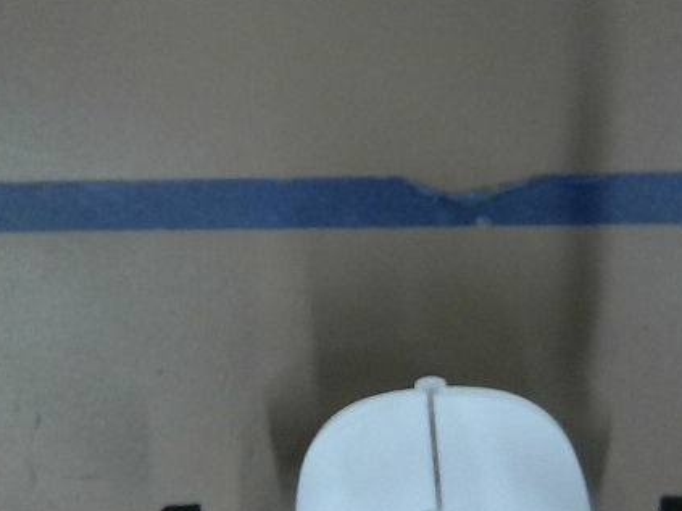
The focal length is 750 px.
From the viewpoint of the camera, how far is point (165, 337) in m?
0.156

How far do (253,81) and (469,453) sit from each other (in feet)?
0.261

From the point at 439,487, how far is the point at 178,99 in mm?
87

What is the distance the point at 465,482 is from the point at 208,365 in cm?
5.7

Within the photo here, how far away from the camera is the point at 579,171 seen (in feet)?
0.453

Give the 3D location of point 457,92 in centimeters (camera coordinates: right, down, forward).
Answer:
(2.1, -3.0, 13.6)

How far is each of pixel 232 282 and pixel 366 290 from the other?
0.027m

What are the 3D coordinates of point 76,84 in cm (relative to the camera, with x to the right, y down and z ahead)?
(-4.9, -3.2, 14.2)

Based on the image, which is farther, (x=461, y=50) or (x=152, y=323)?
(x=152, y=323)

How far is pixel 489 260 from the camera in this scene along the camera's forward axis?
0.475 feet

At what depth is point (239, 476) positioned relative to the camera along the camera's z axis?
164mm

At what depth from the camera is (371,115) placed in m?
0.139

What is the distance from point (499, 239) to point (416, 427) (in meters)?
0.039

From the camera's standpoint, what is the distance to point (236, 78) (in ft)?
0.456

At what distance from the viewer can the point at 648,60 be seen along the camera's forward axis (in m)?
0.131

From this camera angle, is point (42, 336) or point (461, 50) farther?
point (42, 336)

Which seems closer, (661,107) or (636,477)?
(661,107)

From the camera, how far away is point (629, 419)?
5.98 inches

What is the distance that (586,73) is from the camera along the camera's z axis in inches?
5.23

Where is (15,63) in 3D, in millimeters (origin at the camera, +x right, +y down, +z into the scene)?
(-61, -36, 142)

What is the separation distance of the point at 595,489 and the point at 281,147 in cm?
9.7
